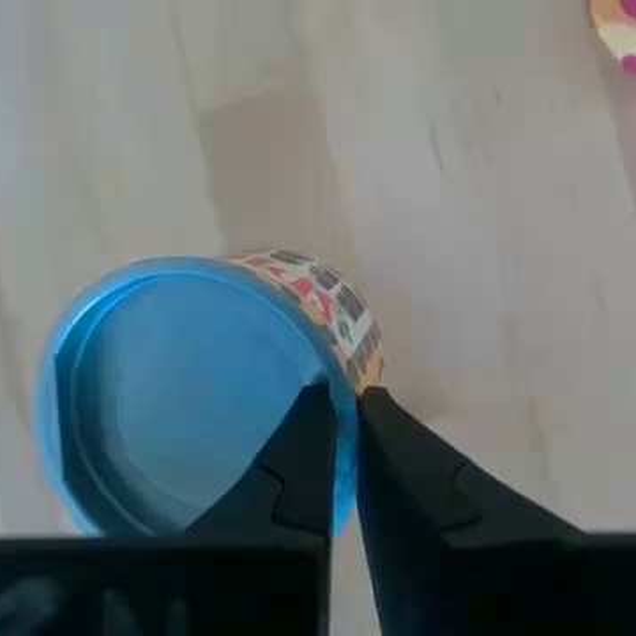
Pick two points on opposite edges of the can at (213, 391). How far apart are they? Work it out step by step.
Real size ~ 6.3 cm
Endpoints: (35, 395), (362, 389)
Size in the image = sqrt((362 - 35)**2 + (395 - 389)**2) = 327 px
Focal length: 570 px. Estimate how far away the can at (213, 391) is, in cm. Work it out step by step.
Depth = focal length * real size / size in the image = 570 * 6.3 / 327 = 11.0 cm
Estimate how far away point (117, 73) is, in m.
0.22
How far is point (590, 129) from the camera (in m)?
0.19
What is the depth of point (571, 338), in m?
0.19
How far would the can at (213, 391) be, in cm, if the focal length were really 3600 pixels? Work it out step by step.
Depth = focal length * real size / size in the image = 3600 * 6.3 / 327 = 69.4 cm
